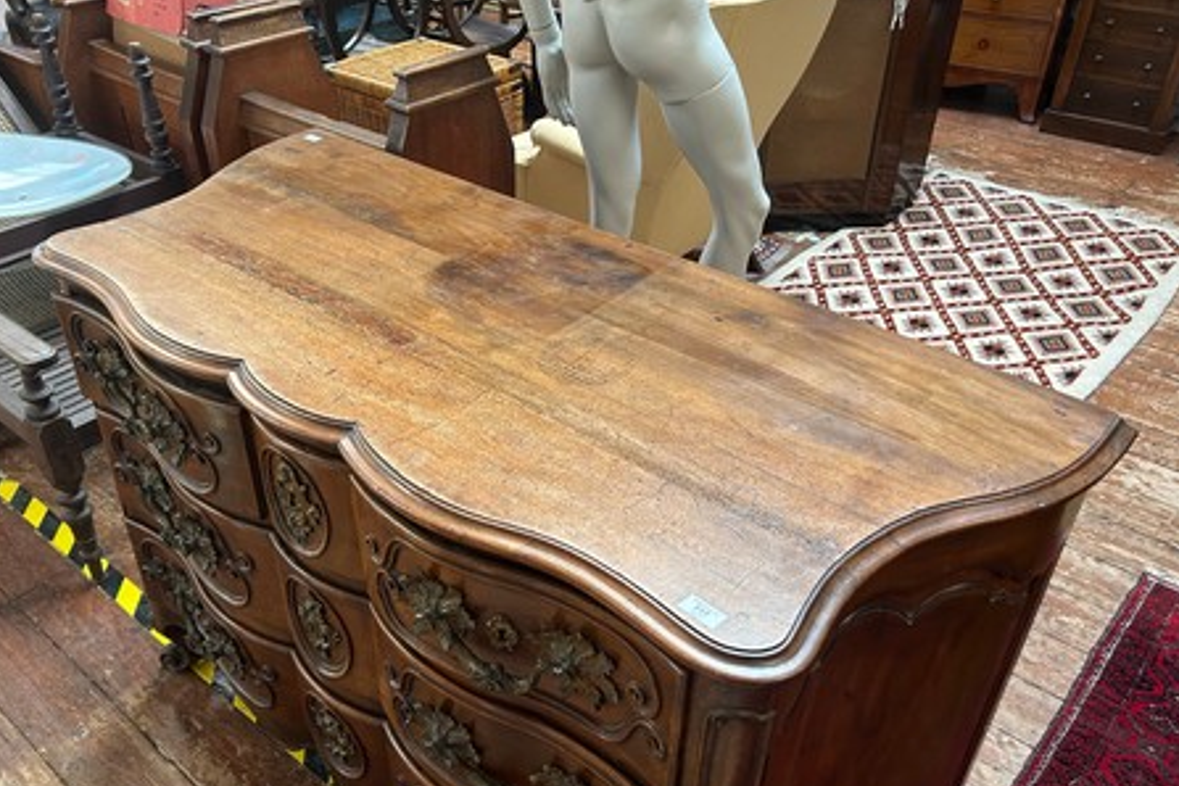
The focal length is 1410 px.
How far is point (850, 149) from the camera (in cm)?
389.7
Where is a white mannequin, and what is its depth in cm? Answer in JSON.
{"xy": [655, 51], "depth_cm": 240.9}
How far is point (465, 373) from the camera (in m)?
1.869
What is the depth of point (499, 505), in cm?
168.9
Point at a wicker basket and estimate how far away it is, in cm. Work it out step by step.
Position in the image: (399, 56)
Endpoints: (333, 80), (523, 83)
Size in pixels = √((523 − 333)² + (83 − 80)²) = 190 px
Real size ≈ 43.5 cm
Distance from the camera = focal length × real size ÷ size in pixels = 1410 × 43.5 ÷ 190 = 322.8 cm
